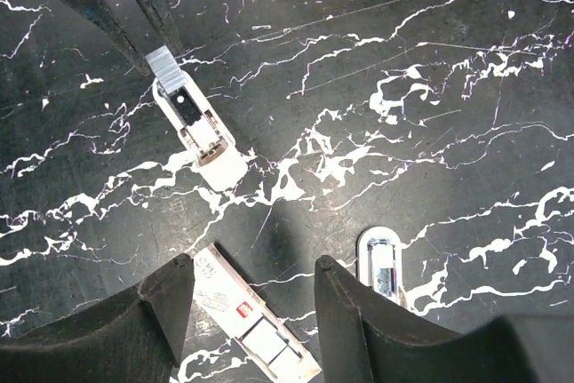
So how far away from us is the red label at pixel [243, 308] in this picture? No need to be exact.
9 in.
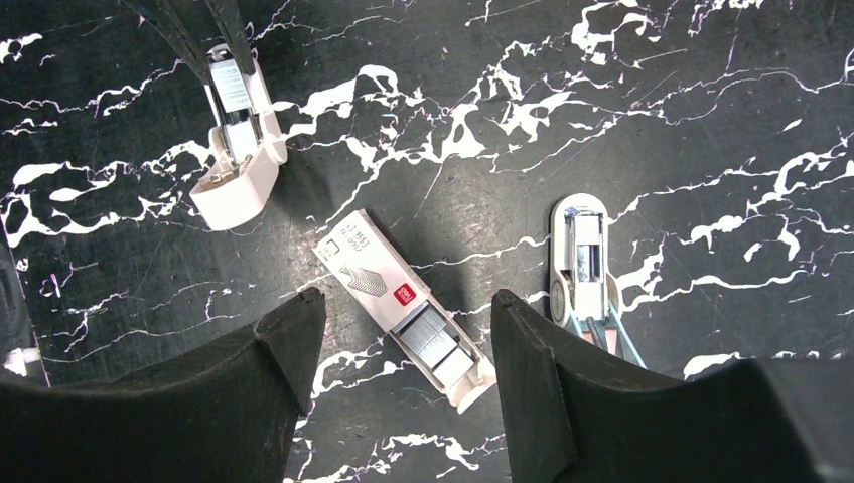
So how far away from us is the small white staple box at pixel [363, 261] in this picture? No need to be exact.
8 in.
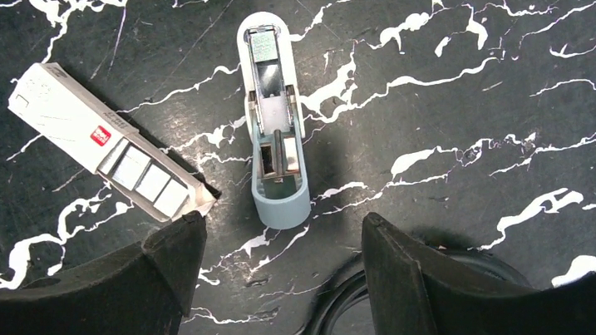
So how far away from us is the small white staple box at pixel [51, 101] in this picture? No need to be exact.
7 in.
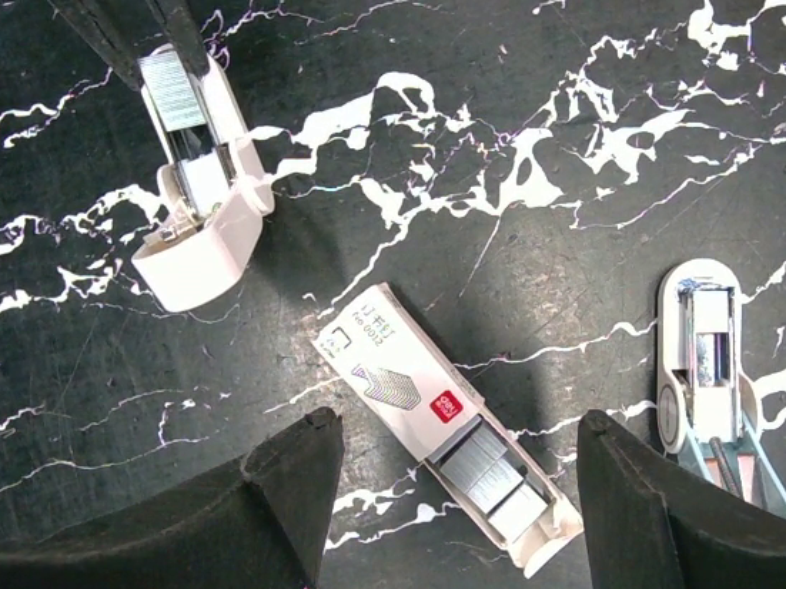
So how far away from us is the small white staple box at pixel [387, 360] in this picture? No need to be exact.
8 in.
